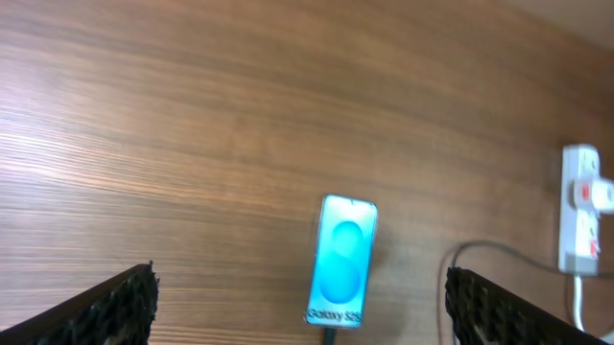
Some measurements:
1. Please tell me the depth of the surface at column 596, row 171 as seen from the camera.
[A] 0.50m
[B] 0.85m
A
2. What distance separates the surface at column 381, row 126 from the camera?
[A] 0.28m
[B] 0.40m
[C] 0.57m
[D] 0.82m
B
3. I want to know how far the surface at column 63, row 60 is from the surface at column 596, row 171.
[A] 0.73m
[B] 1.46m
A
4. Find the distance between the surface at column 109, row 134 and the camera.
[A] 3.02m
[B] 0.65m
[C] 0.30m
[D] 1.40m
C
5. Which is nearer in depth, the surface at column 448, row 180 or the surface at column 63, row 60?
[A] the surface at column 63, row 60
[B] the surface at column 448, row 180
A
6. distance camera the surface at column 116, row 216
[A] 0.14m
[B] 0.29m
B
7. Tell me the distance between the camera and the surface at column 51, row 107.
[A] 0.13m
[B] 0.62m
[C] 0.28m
C
